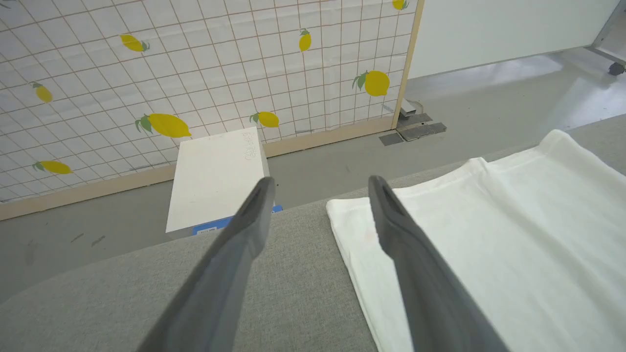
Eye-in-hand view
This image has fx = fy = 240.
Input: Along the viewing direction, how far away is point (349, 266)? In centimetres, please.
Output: 21.5
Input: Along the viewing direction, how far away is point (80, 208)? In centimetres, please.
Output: 75.3
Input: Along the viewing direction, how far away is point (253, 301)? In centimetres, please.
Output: 20.2
